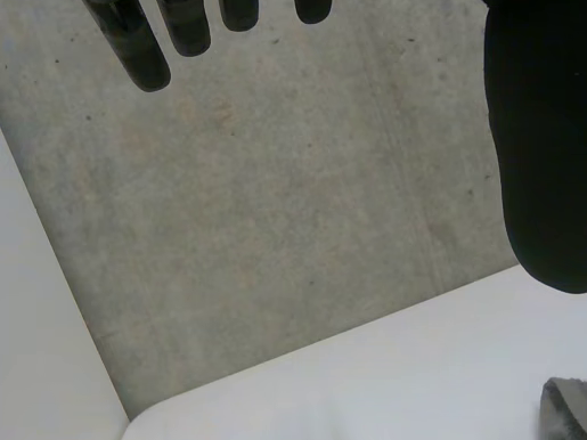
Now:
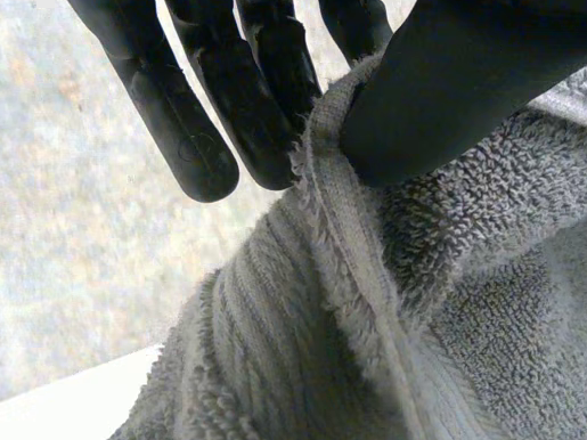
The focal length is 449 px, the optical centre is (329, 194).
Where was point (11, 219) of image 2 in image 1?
[185, 236]
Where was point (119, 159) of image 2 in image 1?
[266, 176]
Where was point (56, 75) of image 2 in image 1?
[212, 107]
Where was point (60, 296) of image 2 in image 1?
[227, 301]
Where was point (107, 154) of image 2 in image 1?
[257, 173]
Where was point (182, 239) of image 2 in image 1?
[326, 247]
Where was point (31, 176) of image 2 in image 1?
[197, 197]
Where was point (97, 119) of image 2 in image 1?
[247, 142]
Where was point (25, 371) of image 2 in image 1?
[204, 364]
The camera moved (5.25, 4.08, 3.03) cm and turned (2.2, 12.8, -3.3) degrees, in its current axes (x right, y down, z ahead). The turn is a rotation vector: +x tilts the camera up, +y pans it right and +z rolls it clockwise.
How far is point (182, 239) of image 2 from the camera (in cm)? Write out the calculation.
Same point in image 1: (326, 247)
Lens distortion: small
With the camera's turn undone = (326, 247) rotated by (-2.2, -12.8, 3.3) degrees = (220, 263)
Shift in x = 220 - 182 = 38 px
Pixels from centre = 220 - 329 = -109 px
Depth = (focal length * move right - pixels from centre * move ahead) / shift = (449 * 5.25 - (-109) * 3.03) / 38 = (2357.25 - (-330.27)) / 38 = 2687.52 / 38 = 70.7 cm
